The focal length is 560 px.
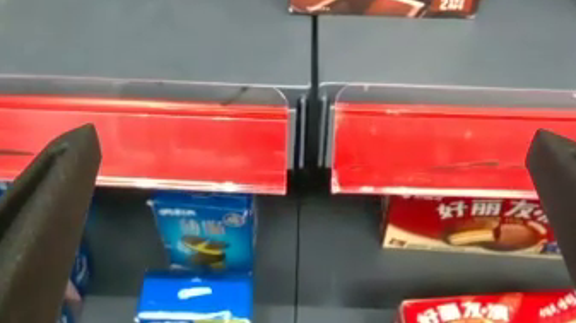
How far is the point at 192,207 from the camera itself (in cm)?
55.1

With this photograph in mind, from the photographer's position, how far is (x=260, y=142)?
0.25 metres

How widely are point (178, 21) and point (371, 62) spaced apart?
98 millimetres

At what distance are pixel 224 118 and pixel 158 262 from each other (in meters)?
0.45

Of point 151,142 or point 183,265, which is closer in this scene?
point 151,142

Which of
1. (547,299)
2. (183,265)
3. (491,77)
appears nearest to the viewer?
(491,77)

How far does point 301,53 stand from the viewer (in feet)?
0.85

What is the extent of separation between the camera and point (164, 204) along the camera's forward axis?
0.55 metres

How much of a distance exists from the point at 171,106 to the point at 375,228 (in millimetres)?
498

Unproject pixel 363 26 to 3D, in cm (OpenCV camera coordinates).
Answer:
(3.6, -6.5, 27.0)

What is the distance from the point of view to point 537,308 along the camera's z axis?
49.8cm

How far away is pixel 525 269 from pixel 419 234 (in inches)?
5.48

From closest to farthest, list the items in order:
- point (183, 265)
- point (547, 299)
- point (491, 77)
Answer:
point (491, 77) < point (547, 299) < point (183, 265)

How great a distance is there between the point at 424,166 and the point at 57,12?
0.646 ft

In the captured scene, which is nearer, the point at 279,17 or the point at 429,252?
the point at 279,17

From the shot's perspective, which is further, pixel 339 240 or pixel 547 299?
pixel 339 240

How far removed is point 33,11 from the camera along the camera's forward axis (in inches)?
11.07

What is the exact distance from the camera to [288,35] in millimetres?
269

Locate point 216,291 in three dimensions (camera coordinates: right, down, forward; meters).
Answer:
(-0.066, 0.118, 0.506)

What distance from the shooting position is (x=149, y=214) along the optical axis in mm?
695

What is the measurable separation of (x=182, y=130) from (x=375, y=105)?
3.38 inches

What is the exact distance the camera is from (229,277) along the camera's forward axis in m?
0.52

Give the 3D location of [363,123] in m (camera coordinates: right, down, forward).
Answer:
(0.032, -0.016, 0.242)
